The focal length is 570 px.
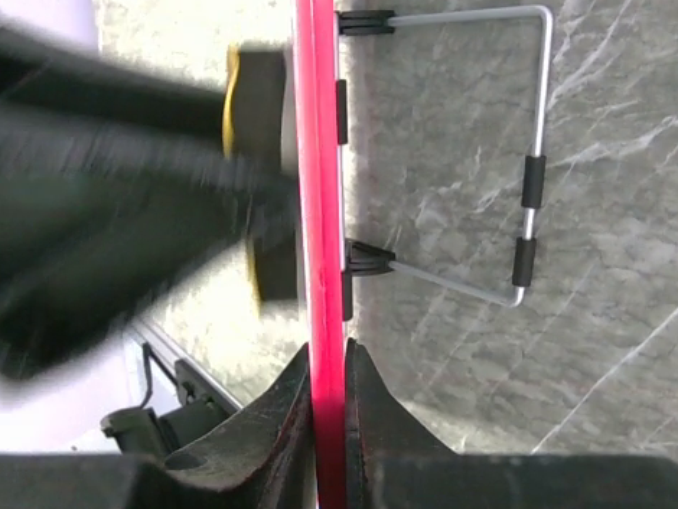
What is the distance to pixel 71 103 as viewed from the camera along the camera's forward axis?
0.476ft

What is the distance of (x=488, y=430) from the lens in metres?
0.35

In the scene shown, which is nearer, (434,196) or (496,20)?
(496,20)

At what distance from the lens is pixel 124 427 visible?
579 mm

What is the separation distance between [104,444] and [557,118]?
533mm

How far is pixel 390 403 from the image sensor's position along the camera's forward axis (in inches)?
3.85

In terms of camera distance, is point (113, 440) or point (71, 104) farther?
point (113, 440)

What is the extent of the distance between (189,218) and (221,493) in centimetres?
9.7

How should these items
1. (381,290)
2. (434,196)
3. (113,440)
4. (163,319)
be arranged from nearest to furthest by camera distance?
(434,196) → (381,290) → (113,440) → (163,319)

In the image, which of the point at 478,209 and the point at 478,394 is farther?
the point at 478,394

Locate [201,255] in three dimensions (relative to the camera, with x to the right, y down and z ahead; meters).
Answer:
(-0.033, 0.000, 0.139)

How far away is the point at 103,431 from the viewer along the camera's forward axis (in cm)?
57.4

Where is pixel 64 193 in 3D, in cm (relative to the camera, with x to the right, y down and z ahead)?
(-5.9, -1.3, 12.3)

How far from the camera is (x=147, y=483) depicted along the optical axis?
35 millimetres

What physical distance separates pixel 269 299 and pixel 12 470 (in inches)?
5.07

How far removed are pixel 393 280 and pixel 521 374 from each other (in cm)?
10.9

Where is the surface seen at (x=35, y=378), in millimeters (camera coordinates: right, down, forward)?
(-72, 30, 135)

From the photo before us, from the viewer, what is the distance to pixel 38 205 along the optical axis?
12.4 centimetres

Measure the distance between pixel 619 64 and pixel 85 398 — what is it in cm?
88.5

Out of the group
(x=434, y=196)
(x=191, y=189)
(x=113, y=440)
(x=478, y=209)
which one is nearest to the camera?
(x=191, y=189)

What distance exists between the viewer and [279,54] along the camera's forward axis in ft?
0.44

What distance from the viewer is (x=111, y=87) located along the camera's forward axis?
144mm

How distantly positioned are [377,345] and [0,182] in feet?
1.07
